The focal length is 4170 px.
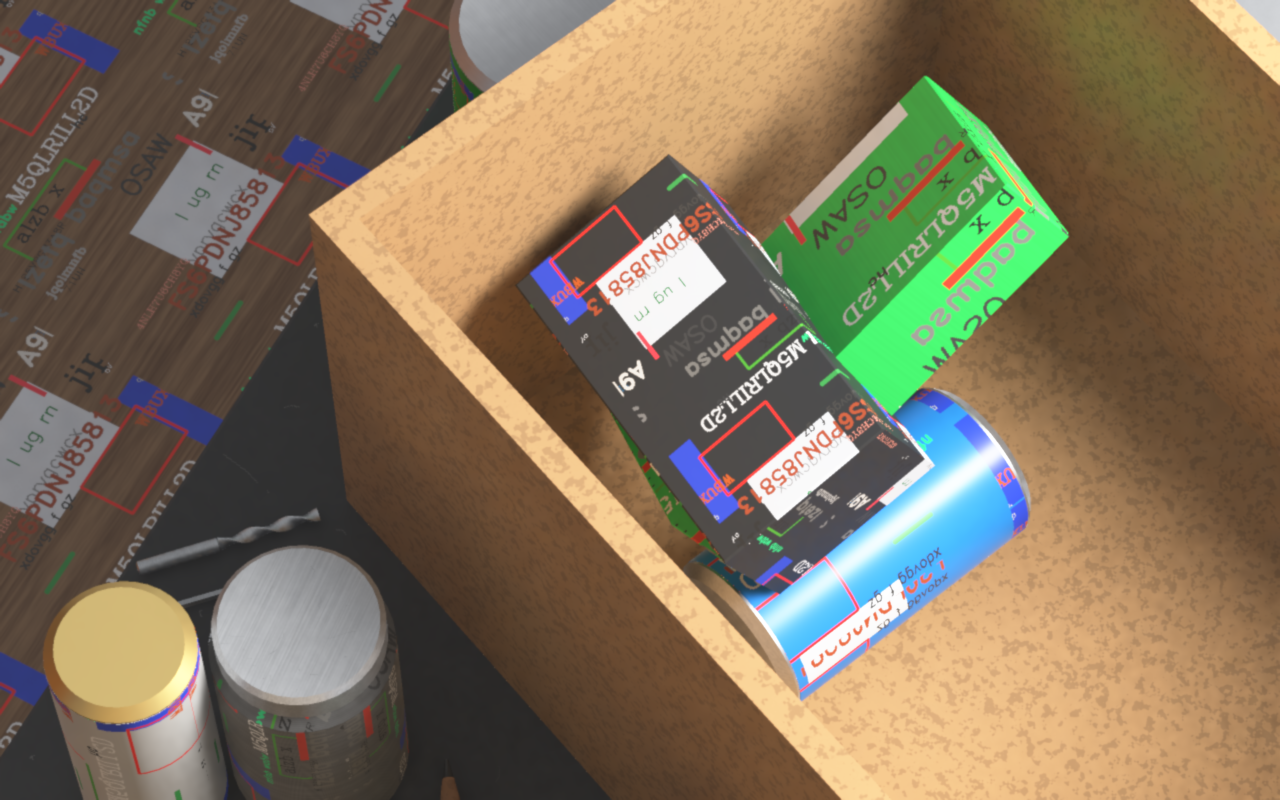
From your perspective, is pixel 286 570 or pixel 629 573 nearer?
pixel 629 573

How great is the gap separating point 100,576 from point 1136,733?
42.67 inches

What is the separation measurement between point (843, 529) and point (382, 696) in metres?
0.176

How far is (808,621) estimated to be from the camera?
151.0 cm

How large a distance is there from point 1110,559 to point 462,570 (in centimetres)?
25.3

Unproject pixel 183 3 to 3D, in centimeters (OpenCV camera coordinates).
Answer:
(-29.6, -25.7, 269.8)

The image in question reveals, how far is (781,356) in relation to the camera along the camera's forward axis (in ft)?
4.786

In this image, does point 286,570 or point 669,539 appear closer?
point 286,570

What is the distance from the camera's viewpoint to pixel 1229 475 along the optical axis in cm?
160.4

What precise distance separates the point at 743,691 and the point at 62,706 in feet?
0.824

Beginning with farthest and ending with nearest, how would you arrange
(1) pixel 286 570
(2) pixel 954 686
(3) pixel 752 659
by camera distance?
1. (2) pixel 954 686
2. (1) pixel 286 570
3. (3) pixel 752 659

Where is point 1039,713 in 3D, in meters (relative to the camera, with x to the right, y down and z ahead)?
(0.149, 0.117, 1.558)

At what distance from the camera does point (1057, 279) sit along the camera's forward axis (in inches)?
64.68

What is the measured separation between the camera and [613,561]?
4.452ft

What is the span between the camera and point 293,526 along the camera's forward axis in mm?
1593

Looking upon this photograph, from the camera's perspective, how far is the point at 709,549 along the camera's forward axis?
4.935 feet

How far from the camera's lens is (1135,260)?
5.274ft

